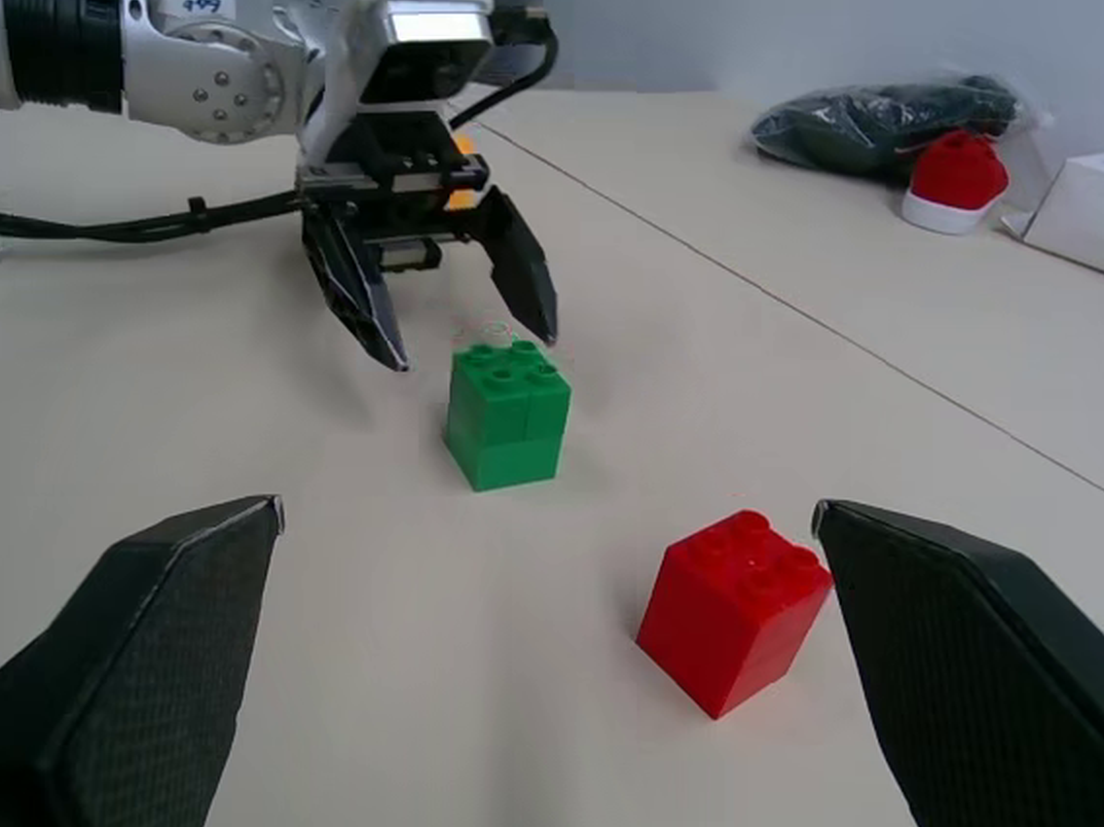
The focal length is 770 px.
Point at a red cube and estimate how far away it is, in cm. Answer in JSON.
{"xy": [731, 608], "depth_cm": 17.9}
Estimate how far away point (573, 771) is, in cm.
17.6
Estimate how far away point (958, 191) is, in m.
0.557
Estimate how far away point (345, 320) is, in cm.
28.2
